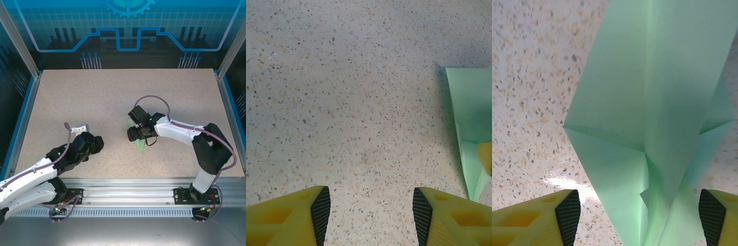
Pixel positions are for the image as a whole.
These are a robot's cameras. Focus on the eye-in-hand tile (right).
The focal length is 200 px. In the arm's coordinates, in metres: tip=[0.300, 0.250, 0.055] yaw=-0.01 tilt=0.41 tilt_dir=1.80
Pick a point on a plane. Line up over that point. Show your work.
Plane: pixel (661, 77)
Going straight down, the gripper lands at: (646, 171)
Offset right in the image ≈ 0.010 m
Offset up in the image ≈ 0.062 m
Image right, in the arm's axes = (cos(yaw), sin(yaw)) = (cos(-0.01), sin(-0.01)) = (1.000, -0.010)
Image up, in the arm's axes = (-sin(yaw), cos(yaw)) = (0.010, 1.000)
Move = offset right × image right + offset up × image up = 0.010 × (1.000, -0.010) + 0.062 × (0.010, 1.000) = (0.011, 0.062) m
New position = tip + move = (0.300, 0.250) + (0.011, 0.062) = (0.311, 0.312) m
Length of the move = √(0.011² + 0.062²) = 0.063 m
Lined up already (within 0.02 m)? 0.063 ≥ 0.02, so no
